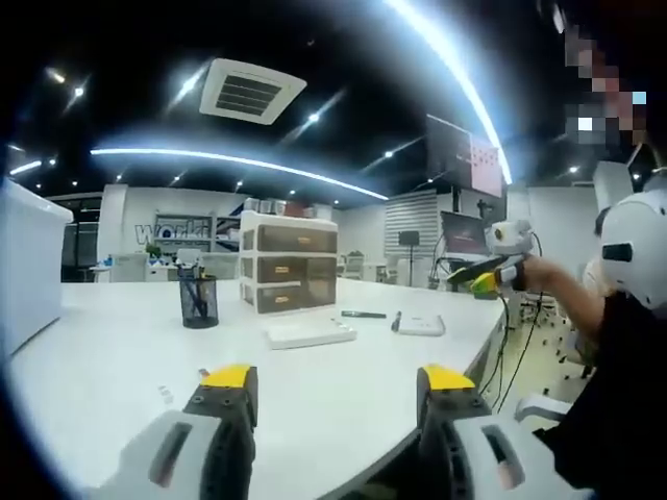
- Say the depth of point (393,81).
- 1.776 metres
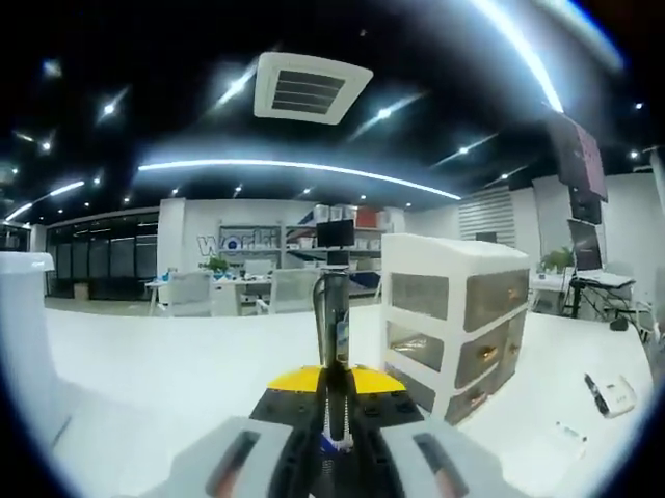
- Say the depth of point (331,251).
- 3.282 metres
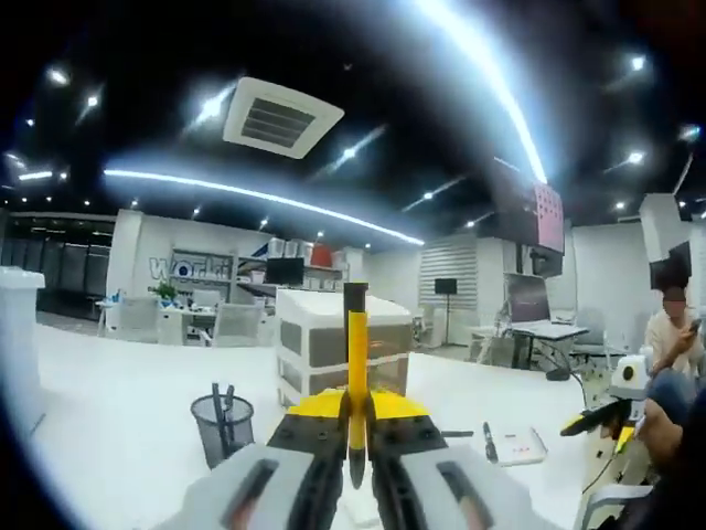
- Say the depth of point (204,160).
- 2.458 metres
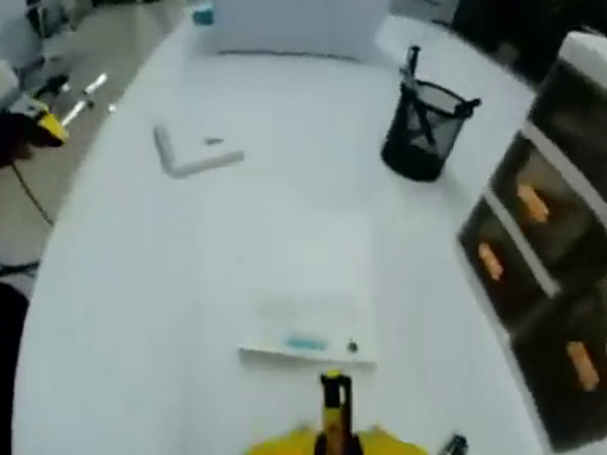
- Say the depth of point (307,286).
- 0.207 metres
